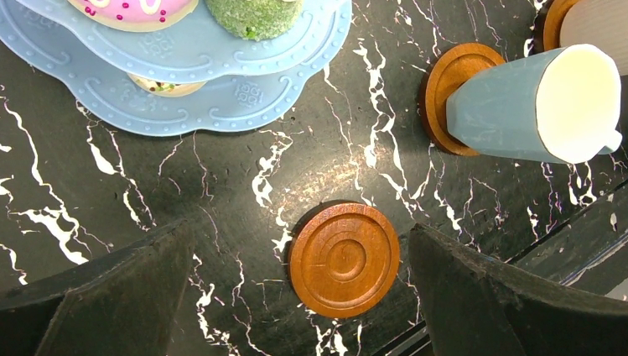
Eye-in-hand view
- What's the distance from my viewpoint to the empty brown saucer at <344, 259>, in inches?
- I'd say 13.4 inches.
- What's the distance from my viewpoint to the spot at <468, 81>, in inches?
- I'd say 12.6 inches.
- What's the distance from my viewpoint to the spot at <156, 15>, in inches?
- I'd say 6.3 inches.
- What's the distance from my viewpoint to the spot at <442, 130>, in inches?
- I'd say 13.9 inches.
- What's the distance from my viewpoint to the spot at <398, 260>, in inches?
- I'd say 13.9 inches.
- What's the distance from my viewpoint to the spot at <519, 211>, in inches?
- I'd say 16.1 inches.
